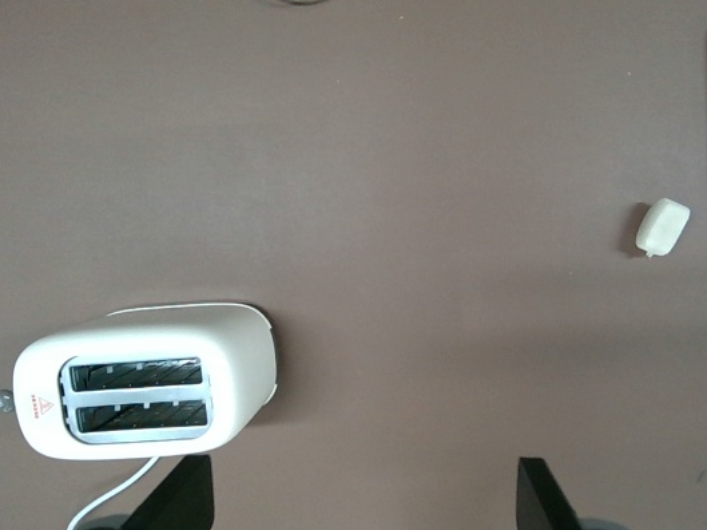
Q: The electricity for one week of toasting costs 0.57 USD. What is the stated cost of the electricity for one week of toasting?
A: The stated cost is 0.57 USD.
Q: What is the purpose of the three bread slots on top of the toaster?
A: The toaster has two slots, not three.
Q: What is the longest dimension of the item at pixel <660, 226>? Use a full sentence.
A: Measured along its longest side, the item at pixel <660, 226> is about 67 millimetres.
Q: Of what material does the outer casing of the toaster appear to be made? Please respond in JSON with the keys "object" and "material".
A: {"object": "toaster casing", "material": "plastic"}
Q: How wide should I open the fingers to get around the item at pixel <660, 226>? Use a full sentence.
A: The width across the item at pixel <660, 226> works out to 43 millimetres.
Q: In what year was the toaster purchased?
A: The year of purchase cannot be determined from the photo.
